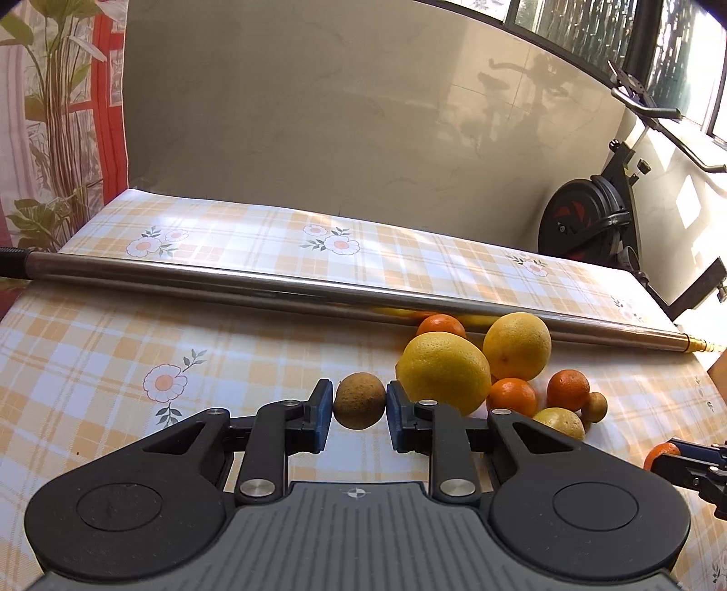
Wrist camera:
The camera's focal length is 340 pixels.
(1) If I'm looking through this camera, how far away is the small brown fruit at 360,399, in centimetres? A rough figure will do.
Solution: about 13 centimetres
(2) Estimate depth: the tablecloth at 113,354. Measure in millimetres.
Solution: about 200 millimetres
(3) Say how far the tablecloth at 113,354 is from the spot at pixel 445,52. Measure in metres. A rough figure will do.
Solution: about 1.37 metres
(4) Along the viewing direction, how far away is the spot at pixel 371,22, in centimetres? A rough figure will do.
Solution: about 91 centimetres
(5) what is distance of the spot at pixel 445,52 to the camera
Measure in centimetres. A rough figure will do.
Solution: about 99 centimetres
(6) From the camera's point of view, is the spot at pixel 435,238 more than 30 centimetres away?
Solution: yes
